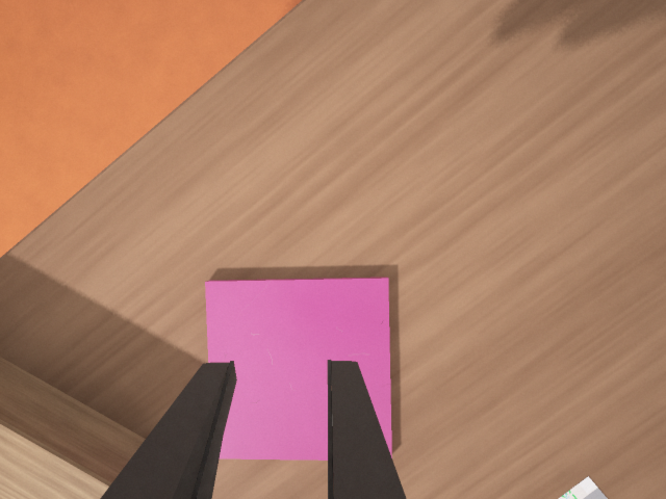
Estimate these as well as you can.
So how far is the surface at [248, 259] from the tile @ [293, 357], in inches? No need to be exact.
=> 2 in
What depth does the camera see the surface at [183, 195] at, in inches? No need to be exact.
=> 7 in
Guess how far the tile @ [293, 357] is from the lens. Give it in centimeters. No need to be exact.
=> 16 cm
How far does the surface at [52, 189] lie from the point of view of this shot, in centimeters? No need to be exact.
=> 99 cm
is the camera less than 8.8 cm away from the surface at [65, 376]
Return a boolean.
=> False
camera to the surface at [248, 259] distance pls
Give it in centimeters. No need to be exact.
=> 17 cm
